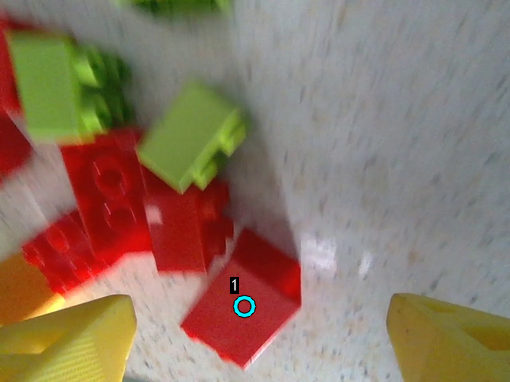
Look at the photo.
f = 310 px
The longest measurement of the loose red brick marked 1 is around 4.8 centimeters.
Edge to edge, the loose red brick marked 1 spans 3.1 centimeters.
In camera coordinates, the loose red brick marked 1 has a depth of 11.5 centimeters.
